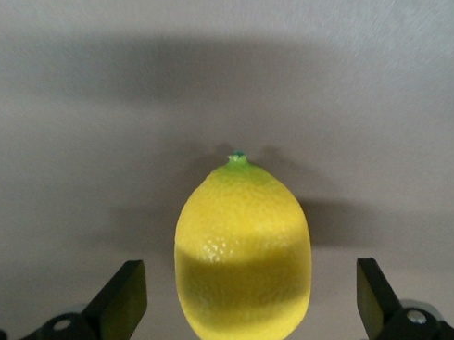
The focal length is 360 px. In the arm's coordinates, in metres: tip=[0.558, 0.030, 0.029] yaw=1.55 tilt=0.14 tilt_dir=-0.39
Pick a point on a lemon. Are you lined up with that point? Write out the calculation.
Lemon: at (243, 266)
Spot straight below the gripper: (251, 264)
Error right in the image: about 0.000 m
Error up in the image: about 0.016 m
Image right, in the arm's axes = (cos(yaw), sin(yaw)) = (cos(1.55), sin(1.55)) = (0.021, 1.000)
Image up, in the arm's axes = (-sin(yaw), cos(yaw)) = (-1.000, 0.021)
Move = error right * image right + error up * image up = 0.000 * (0.021, 1.000) + 0.016 * (-1.000, 0.021) = (-0.016, 0.000) m
Target = tip + move = (0.558, 0.030) + (-0.016, 0.000) = (0.542, 0.030) m
Distance to move = sqrt((-0.016)^2 + 0.000^2) = 0.016 m
Lined up (within 0.02 m)? 0.016 < 0.02, so yes
